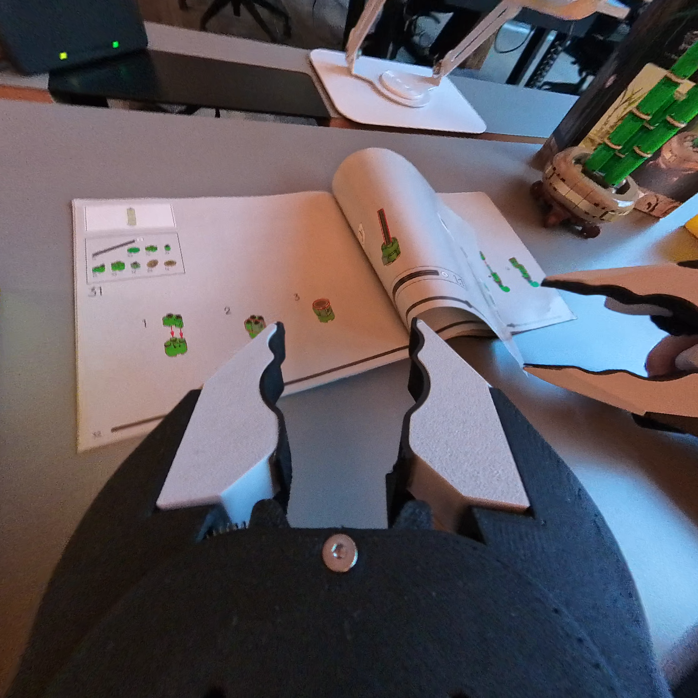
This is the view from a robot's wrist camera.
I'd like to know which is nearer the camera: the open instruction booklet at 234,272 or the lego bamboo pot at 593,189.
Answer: The open instruction booklet.
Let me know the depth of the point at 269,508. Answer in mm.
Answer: 60 millimetres.
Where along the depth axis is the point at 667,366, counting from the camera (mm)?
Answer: 204 millimetres.
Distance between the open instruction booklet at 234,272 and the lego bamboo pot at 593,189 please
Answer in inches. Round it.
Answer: 14 inches.
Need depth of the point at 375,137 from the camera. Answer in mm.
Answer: 338 millimetres.
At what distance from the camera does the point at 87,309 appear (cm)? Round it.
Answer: 17 centimetres.
